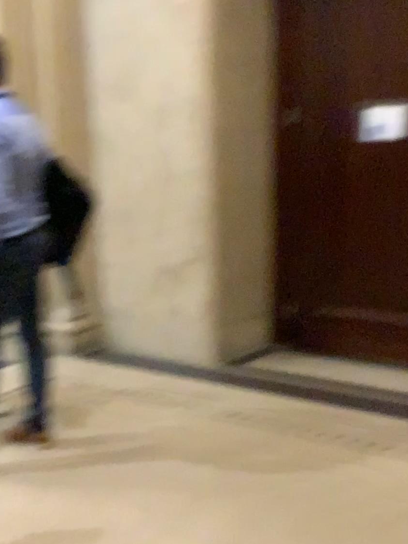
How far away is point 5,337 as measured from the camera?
3.35 metres

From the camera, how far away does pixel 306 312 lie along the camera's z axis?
16.3 ft

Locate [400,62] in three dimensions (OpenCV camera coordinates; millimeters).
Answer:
(1080, -1151, 4379)

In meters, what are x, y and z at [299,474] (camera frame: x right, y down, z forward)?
(0.39, 0.84, 3.19)

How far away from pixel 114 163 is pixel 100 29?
776 millimetres

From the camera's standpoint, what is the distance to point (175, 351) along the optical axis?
487 centimetres

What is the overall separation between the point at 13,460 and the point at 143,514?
2.63 feet

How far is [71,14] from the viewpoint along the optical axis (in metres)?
4.74

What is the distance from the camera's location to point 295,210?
4.88 m

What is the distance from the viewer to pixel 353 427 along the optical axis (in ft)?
12.1

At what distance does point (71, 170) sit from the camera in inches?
196

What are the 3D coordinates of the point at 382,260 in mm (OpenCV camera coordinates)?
(1053, -63, 4628)

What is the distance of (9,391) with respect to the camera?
136 inches

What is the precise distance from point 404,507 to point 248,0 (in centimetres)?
298

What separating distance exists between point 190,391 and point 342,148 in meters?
1.68

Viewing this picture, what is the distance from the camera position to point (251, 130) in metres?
4.71
